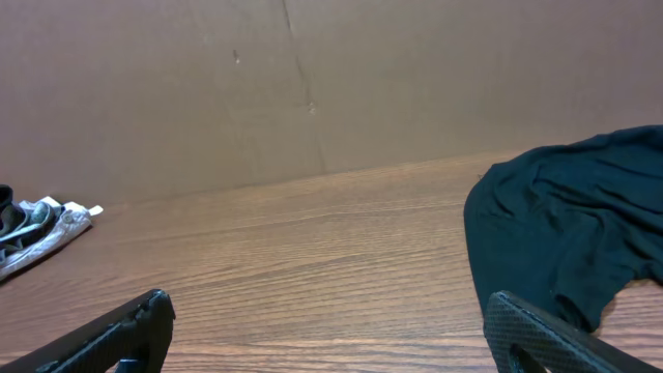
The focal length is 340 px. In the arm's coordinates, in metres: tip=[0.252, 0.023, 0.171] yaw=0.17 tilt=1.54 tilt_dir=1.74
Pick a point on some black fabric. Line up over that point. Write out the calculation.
Black fabric: at (565, 203)
Spot straight below the gripper: below the image
Error right in the image ≈ 0.253 m
Error up in the image ≈ 0.281 m
Image right, in the arm's axes = (cos(yaw), sin(yaw)) = (cos(0.17), sin(0.17)) = (0.986, 0.169)
Image up, in the arm's axes = (-sin(yaw), cos(yaw)) = (-0.169, 0.986)
Move = error right * image right + error up * image up = 0.253 * (0.986, 0.169) + 0.281 * (-0.169, 0.986) = (0.202, 0.320) m
New position = tip + move = (0.252, 0.023) + (0.202, 0.320) = (0.454, 0.343) m
Length of the move = sqrt(0.202^2 + 0.320^2) = 0.378 m
Already lined up (within 0.02 m)? 0.378 >= 0.02, so no
